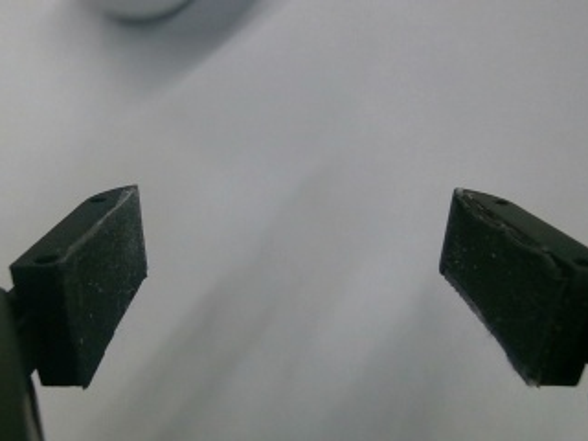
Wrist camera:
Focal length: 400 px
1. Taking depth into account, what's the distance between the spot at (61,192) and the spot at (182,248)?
Looks like 5.9 cm.
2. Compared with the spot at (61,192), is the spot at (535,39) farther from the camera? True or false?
true
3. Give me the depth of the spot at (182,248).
Roughly 15.8 cm.
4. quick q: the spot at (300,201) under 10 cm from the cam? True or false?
false
